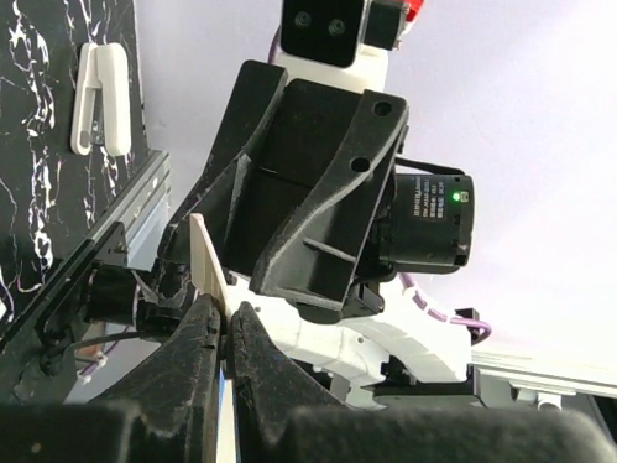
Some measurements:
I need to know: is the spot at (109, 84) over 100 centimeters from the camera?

no

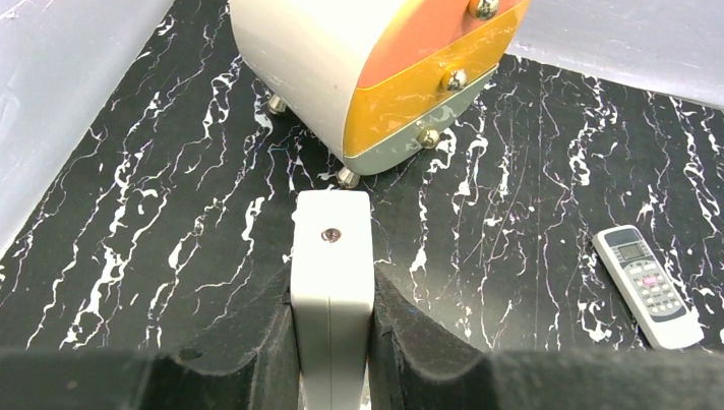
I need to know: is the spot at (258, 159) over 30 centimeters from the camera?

yes

